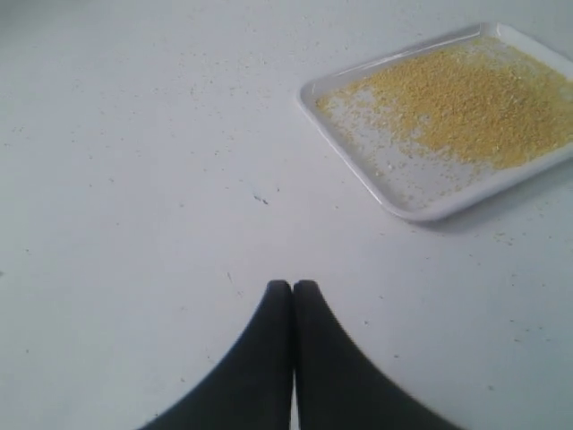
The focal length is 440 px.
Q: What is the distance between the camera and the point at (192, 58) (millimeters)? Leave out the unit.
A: 490
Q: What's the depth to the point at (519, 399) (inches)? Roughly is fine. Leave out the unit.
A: 9
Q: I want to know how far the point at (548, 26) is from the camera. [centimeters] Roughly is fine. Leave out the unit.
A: 50
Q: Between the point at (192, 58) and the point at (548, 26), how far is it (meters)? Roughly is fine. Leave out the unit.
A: 0.40
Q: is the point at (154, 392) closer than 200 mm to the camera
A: No
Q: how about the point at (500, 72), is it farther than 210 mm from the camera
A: Yes
